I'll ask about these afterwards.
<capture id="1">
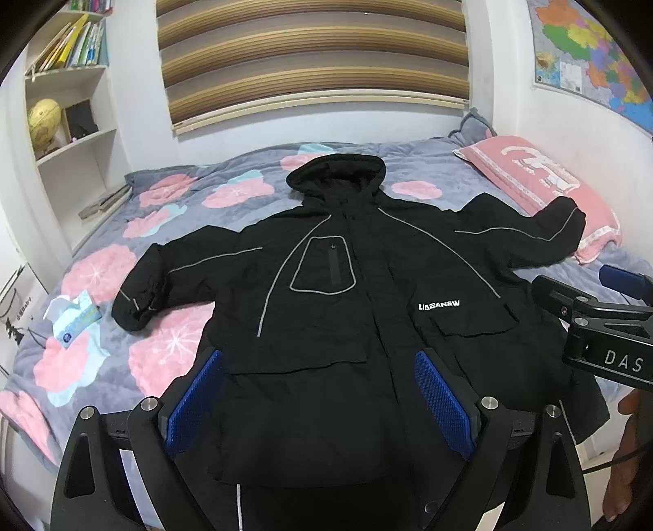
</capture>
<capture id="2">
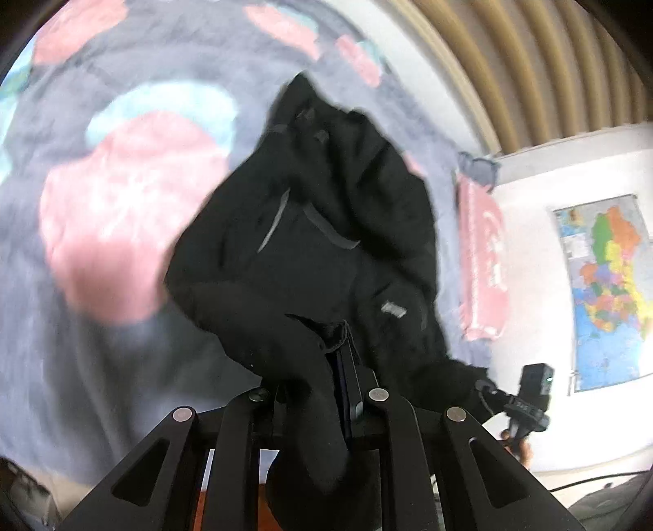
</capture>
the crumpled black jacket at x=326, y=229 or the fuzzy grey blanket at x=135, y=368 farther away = crumpled black jacket
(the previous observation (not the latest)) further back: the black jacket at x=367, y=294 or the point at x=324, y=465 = black jacket at x=367, y=294
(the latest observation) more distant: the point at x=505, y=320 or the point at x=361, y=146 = point at x=505, y=320
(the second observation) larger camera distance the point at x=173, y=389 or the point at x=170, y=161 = point at x=170, y=161
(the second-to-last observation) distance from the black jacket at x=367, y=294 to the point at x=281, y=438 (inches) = 8.8
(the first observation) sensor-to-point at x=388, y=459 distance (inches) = 7.0
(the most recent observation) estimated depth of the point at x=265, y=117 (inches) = 11.6
